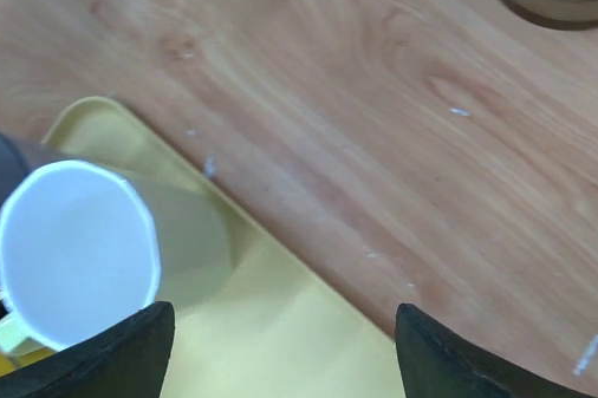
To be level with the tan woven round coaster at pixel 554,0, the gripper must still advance 7.1 in.
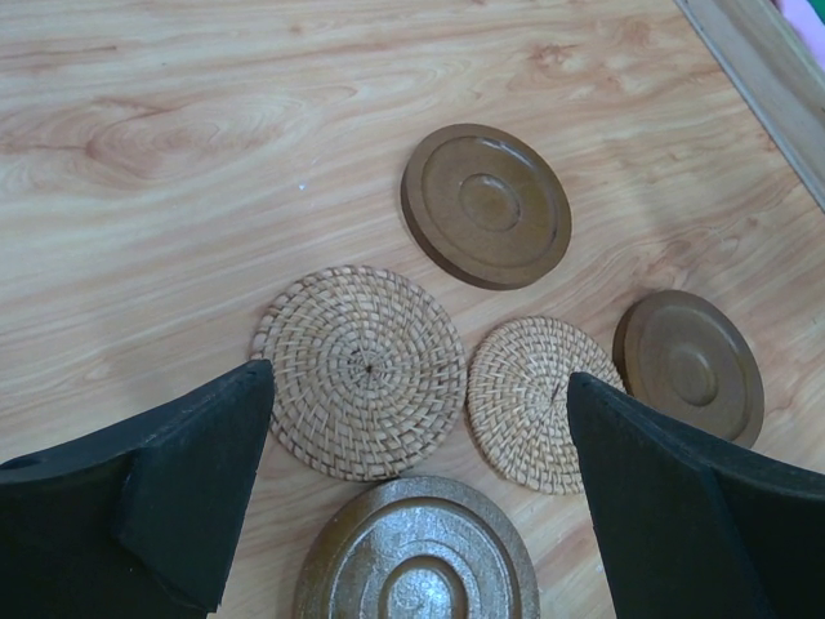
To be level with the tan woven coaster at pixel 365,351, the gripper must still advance 2.6 in.
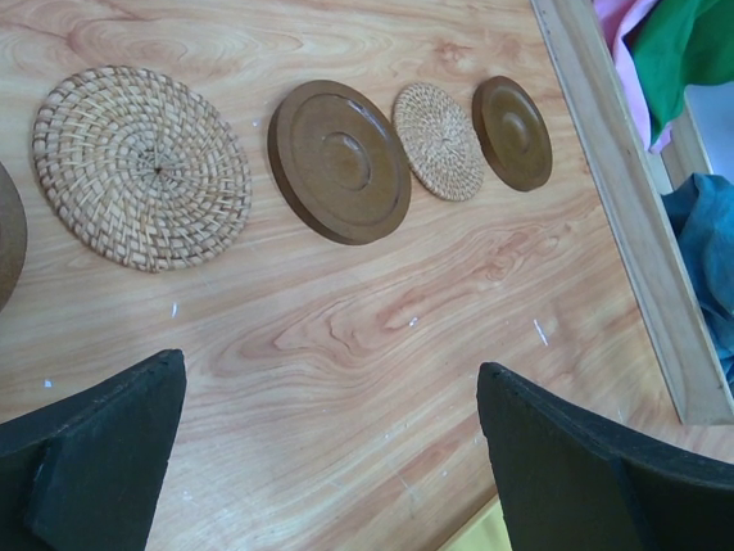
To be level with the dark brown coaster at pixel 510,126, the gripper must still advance 13.6 in.
